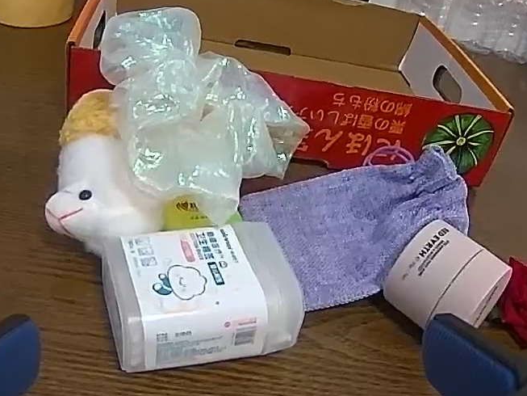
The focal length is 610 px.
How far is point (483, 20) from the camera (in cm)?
76.2
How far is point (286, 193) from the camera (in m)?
0.379
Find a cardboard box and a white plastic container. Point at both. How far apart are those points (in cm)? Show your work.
Cardboard box: at (401, 107), depth ~ 41.1 cm
White plastic container: at (208, 293), depth ~ 25.7 cm
Gap across the image ~ 16.1 cm
Depth gap = 41.1 - 25.7 = 15.4 cm
Total distance = sqrt(gap across the image**2 + depth gap**2) = sqrt(16.1**2 + 15.4**2) = 22.3 cm
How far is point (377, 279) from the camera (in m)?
0.324
